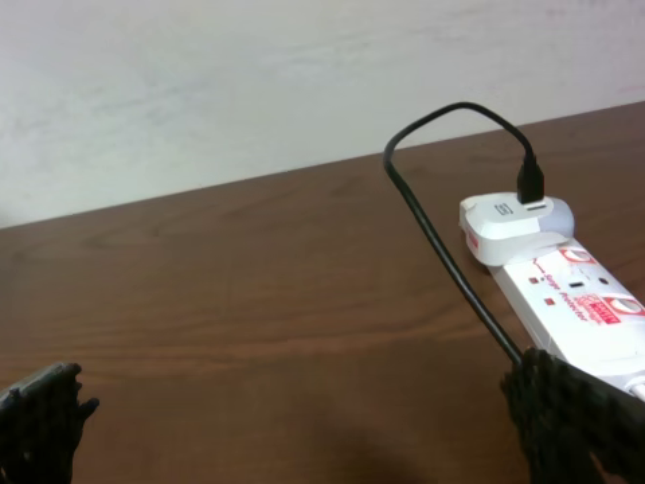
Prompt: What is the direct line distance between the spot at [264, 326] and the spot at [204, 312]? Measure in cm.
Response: about 6.5 centimetres

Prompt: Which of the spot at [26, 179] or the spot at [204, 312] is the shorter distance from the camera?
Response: the spot at [204, 312]

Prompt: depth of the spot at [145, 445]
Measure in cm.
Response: about 28.2 centimetres

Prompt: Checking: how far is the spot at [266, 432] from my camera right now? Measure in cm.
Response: about 27.7 centimetres

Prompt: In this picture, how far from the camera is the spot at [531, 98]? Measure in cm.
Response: about 59.0 centimetres

